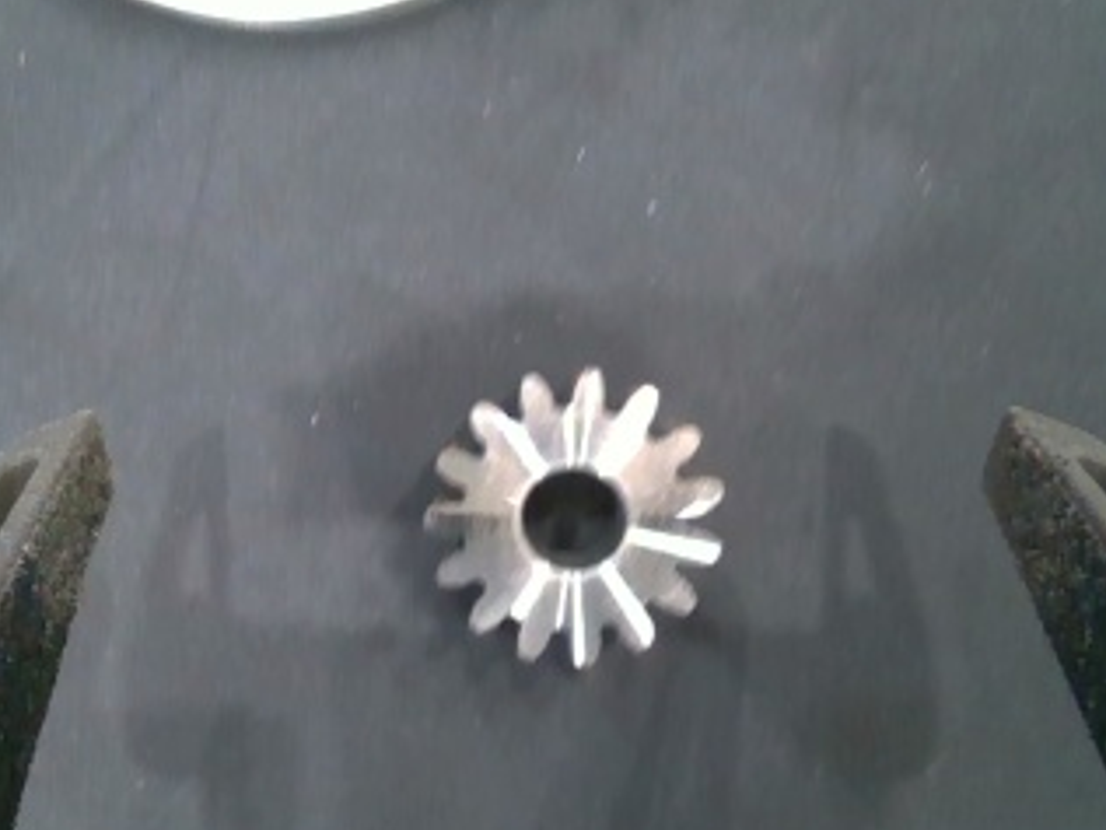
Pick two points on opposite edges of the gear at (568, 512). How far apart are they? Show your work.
Real size ~ 3.9 cm
Edge pixels: (473, 417), (666, 610)
Size in the image = sqrt((666 - 473)**2 + (610 - 417)**2) = 273 px
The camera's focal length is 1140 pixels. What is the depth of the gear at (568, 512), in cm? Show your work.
Distance from the camera = focal length * real size / size in the image = 1140 * 3.9 / 273 = 16.3 cm
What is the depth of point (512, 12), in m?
0.18
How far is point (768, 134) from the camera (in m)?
0.18
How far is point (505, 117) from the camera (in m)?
0.18
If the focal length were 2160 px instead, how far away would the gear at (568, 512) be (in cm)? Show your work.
Distance from the camera = focal length * real size / size in the image = 2160 * 3.9 / 273 = 30.9 cm
